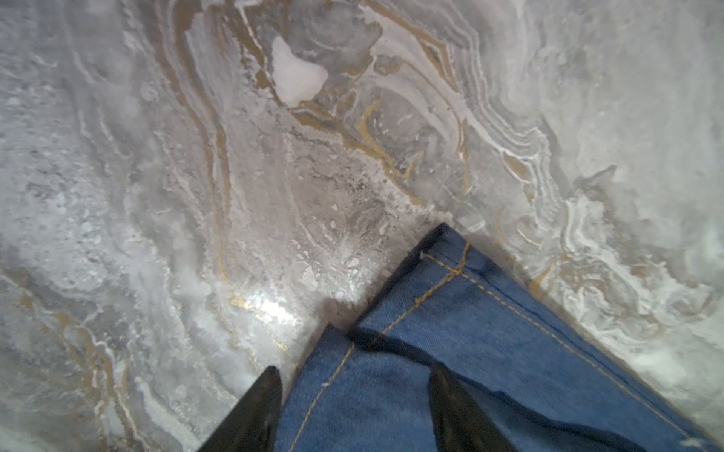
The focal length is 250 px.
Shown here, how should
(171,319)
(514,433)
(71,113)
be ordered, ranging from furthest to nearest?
(514,433), (171,319), (71,113)

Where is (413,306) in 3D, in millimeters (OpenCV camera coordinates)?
(27, 33, 118)

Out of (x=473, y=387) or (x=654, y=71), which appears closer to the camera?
(x=654, y=71)

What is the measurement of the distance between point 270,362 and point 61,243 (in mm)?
99

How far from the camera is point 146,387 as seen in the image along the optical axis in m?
0.124

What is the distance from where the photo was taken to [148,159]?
0.323 ft

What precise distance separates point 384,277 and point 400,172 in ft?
0.145

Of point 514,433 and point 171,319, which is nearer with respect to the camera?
point 171,319

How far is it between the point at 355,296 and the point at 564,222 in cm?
9.9

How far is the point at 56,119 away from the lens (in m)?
0.094

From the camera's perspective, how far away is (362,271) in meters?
0.114

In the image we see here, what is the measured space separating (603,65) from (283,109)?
0.408ft

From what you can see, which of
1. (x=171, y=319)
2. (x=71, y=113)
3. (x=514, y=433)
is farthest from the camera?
(x=514, y=433)

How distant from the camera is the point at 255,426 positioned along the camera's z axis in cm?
7.0

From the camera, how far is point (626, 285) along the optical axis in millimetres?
123

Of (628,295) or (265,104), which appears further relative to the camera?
(628,295)

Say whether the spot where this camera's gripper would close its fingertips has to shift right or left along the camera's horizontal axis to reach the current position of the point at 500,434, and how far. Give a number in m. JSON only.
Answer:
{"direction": "right", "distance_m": 0.035}

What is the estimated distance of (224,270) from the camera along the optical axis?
0.111m

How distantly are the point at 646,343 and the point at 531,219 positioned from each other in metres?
0.098

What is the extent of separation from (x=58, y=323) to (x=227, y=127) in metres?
0.115

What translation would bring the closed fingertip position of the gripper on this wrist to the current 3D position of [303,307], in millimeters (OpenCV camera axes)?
(-24, -17, 22)

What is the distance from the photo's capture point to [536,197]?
11.0 centimetres

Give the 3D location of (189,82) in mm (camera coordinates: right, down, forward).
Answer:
(-61, -51, 93)

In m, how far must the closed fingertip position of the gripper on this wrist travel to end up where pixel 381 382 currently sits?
0.038

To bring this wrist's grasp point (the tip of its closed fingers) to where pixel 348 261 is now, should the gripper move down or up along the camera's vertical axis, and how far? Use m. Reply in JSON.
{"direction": "up", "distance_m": 0.038}

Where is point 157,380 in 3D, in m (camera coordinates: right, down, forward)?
(-0.096, 0.068, 0.123)

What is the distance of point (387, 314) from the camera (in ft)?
0.386
